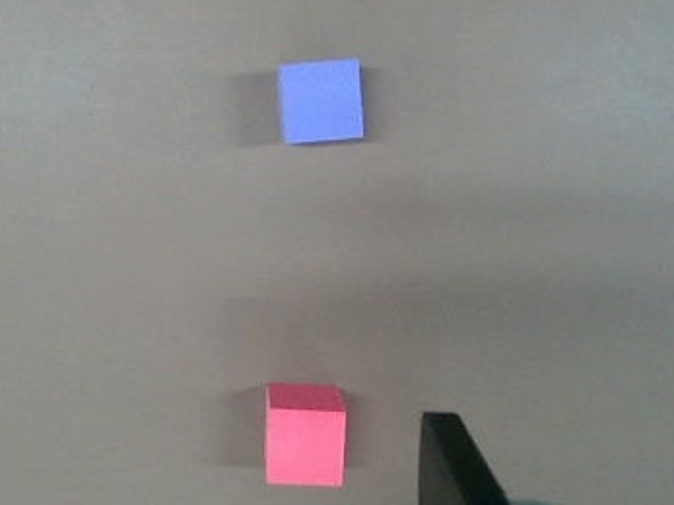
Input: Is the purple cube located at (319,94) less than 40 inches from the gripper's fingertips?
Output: Yes.
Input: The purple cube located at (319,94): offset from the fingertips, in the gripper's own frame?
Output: Right: 2.6 inches / up: 3.3 inches / forward: 16.7 inches.
